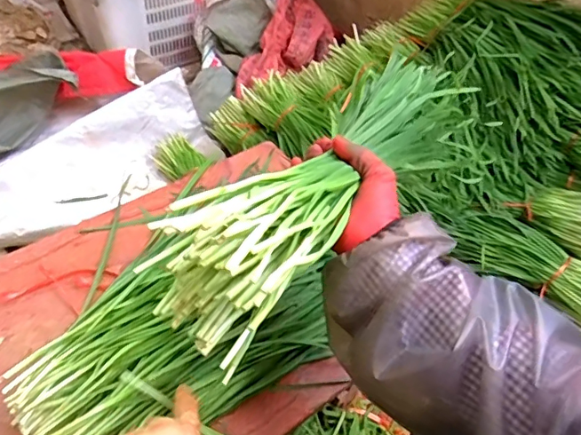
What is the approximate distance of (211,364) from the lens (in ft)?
1.72

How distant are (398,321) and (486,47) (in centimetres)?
85.7

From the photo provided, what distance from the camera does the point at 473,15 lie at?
3.853 feet

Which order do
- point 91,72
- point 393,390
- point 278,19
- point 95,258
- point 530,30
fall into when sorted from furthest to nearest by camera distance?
point 278,19 > point 91,72 > point 530,30 > point 95,258 > point 393,390

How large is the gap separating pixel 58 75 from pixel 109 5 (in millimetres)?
249

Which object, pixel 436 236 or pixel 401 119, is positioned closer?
pixel 436 236

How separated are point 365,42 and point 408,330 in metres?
1.05

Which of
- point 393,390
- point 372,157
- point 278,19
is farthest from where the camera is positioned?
point 278,19

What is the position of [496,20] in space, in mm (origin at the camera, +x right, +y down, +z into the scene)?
(453, -433, 1122)

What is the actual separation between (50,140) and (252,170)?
650 millimetres

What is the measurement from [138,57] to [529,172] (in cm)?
94.1

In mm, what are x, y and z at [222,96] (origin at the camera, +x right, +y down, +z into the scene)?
(-190, -339, 1424)

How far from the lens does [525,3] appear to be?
1132 mm

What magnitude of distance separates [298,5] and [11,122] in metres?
0.87

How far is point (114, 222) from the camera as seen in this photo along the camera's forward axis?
70.0cm

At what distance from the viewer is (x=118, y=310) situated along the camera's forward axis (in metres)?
0.53

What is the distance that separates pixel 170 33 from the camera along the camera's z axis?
57.73 inches

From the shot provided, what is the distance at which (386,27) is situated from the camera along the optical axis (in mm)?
1334

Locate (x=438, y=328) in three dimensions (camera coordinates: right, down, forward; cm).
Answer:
(11.6, 8.7, 40.1)

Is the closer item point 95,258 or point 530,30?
point 95,258

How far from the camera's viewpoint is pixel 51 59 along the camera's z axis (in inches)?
49.98

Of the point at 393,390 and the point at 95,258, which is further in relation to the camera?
the point at 95,258

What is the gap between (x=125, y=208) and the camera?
28.36 inches
